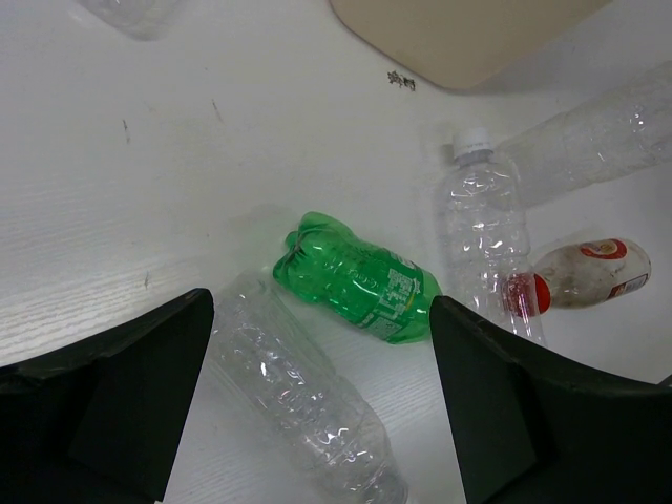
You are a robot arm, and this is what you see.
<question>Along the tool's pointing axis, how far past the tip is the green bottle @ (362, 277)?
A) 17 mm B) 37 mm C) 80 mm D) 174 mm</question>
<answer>C</answer>
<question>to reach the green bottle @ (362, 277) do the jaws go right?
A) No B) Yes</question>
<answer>B</answer>
